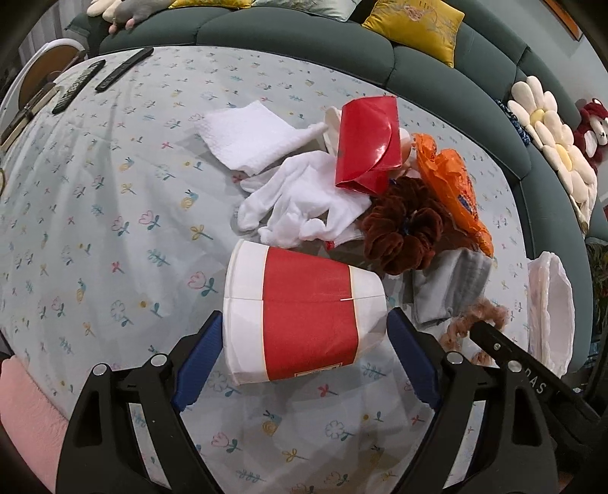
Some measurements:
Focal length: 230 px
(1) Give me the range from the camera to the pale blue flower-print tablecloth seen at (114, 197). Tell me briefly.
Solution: Close to 16.7 centimeters.
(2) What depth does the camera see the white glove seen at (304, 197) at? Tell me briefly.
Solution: Estimated at 17.2 centimeters.
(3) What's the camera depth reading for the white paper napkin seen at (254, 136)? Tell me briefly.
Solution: Approximately 21.1 centimeters.
